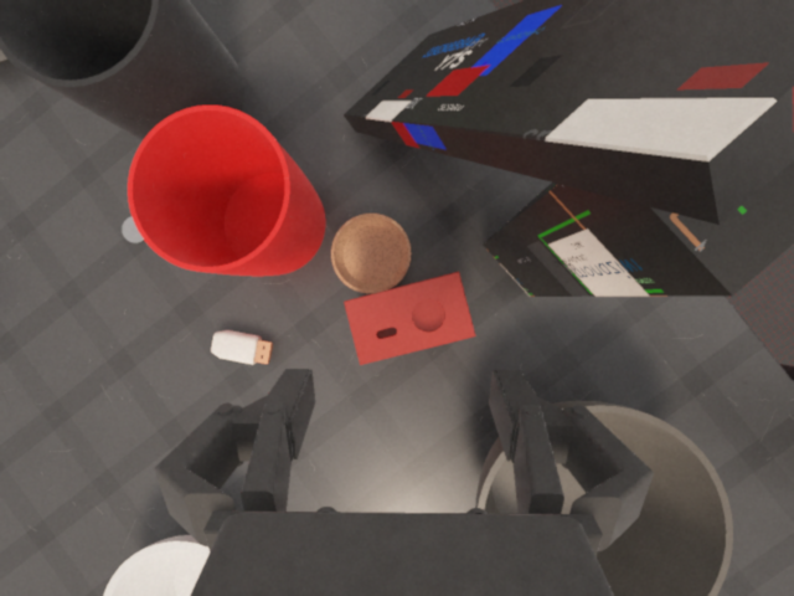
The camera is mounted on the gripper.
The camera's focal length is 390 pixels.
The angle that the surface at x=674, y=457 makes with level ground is 76 deg.
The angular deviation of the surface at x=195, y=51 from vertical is 0 deg.
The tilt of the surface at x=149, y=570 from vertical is 34 deg.
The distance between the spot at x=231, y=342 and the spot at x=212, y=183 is 9.9 centimeters.
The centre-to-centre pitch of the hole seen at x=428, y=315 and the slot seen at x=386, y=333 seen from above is 2.3 centimeters.
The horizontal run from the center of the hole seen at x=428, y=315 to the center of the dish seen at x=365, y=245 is 5.1 centimeters.
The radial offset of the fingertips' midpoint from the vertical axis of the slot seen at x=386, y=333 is 1.8 centimeters.
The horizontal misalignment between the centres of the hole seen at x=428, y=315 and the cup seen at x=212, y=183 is 11.7 centimeters.
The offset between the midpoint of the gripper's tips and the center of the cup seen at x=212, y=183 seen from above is 12.2 centimeters.
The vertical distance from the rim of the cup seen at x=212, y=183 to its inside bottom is 7.9 centimeters.
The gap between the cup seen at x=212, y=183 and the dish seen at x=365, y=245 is 0.9 centimeters.
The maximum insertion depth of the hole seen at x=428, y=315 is 0.4 centimeters.
